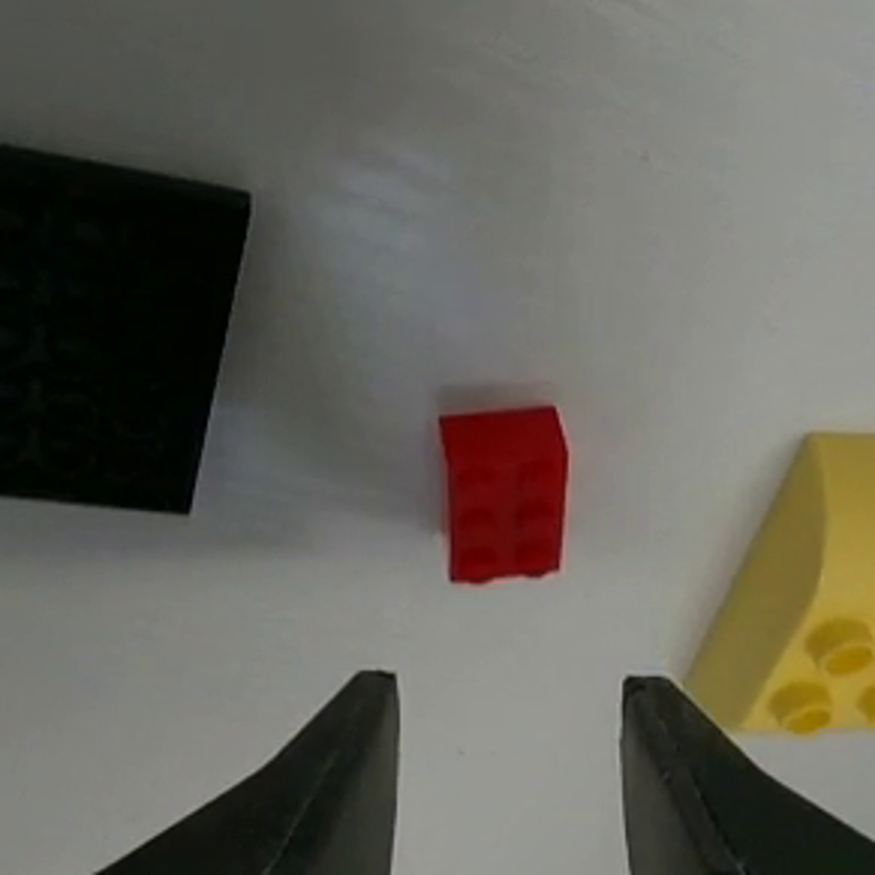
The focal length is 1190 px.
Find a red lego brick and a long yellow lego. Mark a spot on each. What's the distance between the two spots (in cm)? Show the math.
Red lego brick: pixel (509, 464), depth ≈ 15.1 cm
Long yellow lego: pixel (870, 584), depth ≈ 16.6 cm
Gap across the image ≈ 5.3 cm
Depth gap = 16.6 - 15.1 = 1.5 cm
Total distance = √(gap across the image² + depth gap²) = √(5.3² + 1.5²) = 5.5 cm
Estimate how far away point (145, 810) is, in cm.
21.4
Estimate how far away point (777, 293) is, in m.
0.15
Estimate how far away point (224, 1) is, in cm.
11.0
